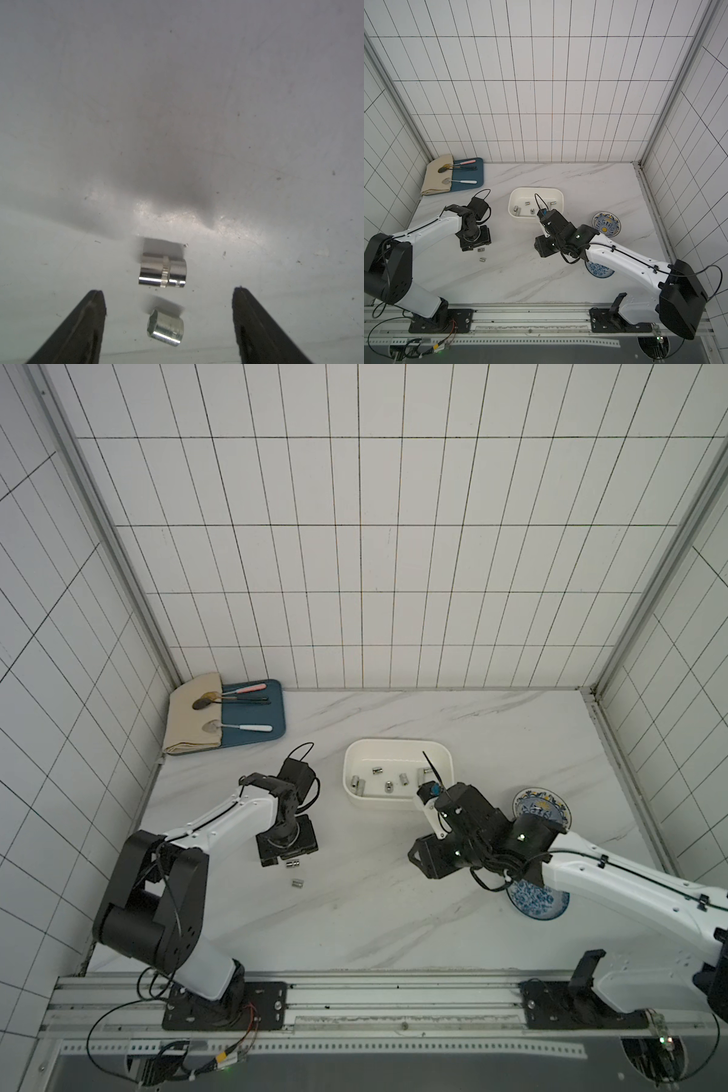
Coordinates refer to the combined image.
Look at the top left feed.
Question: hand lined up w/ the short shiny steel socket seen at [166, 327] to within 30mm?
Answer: No.

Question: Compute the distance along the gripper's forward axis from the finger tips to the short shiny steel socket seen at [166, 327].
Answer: 1.7cm.

